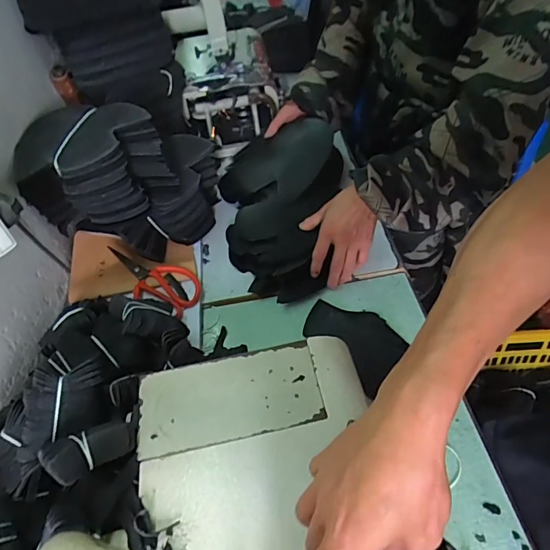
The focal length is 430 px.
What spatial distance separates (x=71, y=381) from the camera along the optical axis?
444 millimetres

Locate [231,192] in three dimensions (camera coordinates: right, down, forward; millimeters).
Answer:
(-79, -152, 796)

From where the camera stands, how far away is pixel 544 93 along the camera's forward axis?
1.592 feet

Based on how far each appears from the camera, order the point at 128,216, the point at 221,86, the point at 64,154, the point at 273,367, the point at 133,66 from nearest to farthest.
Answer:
the point at 273,367 < the point at 64,154 < the point at 128,216 < the point at 133,66 < the point at 221,86

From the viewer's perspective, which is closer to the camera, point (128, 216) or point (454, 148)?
point (454, 148)

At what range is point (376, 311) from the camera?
0.63 meters

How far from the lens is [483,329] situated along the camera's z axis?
267mm

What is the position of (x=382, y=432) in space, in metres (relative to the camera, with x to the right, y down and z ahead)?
(0.065, 0.095, 0.262)

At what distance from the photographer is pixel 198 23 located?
831 mm

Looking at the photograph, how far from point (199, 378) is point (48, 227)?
38.2 cm

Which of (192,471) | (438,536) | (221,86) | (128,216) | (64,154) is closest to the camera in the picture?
(438,536)

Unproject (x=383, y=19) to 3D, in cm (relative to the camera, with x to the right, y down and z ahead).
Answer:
(15.9, -37.3, 63.3)

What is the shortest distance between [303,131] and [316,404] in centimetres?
53.8

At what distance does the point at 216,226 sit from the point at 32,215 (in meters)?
0.30

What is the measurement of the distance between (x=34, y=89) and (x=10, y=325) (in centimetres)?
39.4

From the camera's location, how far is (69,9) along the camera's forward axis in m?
0.66

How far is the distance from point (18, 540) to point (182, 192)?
1.567ft

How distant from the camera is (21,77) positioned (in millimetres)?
661

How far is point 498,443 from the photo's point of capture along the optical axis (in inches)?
21.05

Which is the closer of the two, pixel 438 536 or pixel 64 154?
pixel 438 536

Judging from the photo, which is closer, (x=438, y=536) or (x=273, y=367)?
(x=438, y=536)

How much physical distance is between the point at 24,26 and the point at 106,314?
48.1cm

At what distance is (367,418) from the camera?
0.28 meters
